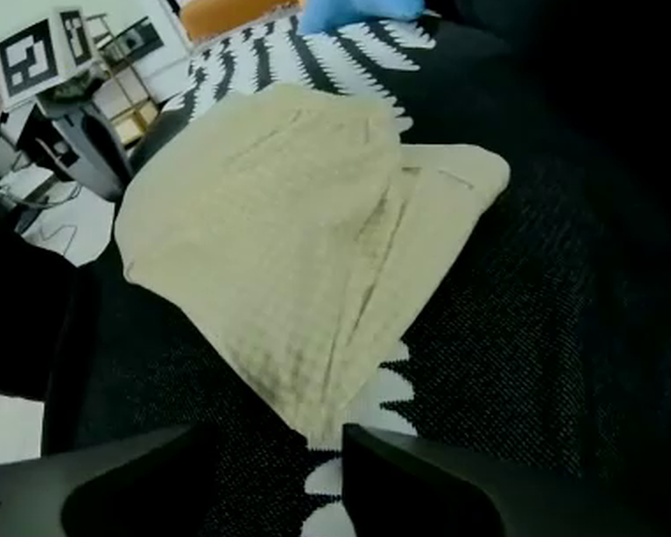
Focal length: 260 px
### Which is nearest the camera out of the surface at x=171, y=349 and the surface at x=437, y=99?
The surface at x=171, y=349 is in front.

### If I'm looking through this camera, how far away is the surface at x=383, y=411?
Roughly 99 mm from the viewpoint.

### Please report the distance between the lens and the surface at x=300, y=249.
Estimated at 131 mm.

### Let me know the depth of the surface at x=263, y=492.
84 mm.

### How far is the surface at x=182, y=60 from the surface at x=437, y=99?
Best guess: 1747 mm.

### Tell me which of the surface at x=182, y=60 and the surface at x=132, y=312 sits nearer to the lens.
That would be the surface at x=132, y=312.

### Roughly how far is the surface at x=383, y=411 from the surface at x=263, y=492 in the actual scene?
Looks like 60 mm.

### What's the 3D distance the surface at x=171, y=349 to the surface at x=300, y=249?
My estimate is 91 mm.

